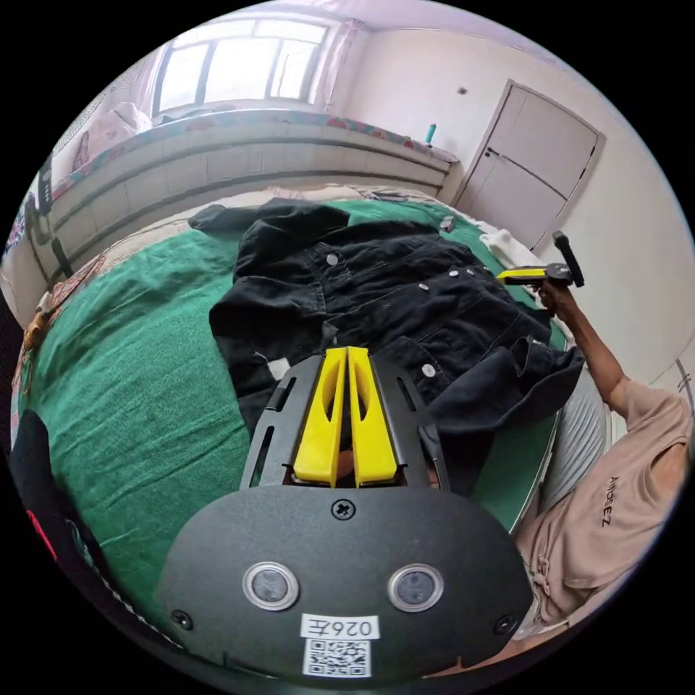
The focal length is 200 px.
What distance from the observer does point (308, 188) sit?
1.660 ft

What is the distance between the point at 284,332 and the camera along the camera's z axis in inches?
8.32

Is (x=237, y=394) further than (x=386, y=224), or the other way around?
(x=386, y=224)

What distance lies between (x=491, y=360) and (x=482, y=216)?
2.327 m

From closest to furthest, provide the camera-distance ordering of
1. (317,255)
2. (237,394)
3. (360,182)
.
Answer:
(237,394)
(317,255)
(360,182)

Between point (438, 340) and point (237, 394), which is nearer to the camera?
point (237, 394)

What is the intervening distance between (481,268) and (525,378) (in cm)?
31.5

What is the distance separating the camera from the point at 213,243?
10.37 inches

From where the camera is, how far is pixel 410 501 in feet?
0.156

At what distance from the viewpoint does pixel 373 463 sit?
0.065 meters

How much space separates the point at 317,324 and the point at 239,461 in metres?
0.160

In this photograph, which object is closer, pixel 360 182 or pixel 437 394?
pixel 437 394

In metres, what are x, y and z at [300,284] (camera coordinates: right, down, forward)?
(-0.067, -0.095, 0.261)

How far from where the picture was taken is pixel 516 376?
0.215 meters

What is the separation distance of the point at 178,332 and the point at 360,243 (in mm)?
300

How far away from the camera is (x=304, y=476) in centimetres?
6.2

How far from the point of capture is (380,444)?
0.071 m

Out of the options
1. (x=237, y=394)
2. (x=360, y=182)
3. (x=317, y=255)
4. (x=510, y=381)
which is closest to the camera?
(x=237, y=394)

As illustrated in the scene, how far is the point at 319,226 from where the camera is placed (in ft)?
1.010

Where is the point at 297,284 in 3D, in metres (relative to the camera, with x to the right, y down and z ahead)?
(-0.071, -0.094, 0.260)

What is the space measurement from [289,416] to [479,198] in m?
2.535

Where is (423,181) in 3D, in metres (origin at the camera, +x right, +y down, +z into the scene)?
(0.714, -1.675, 1.475)

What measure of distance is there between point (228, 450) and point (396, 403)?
0.149 metres
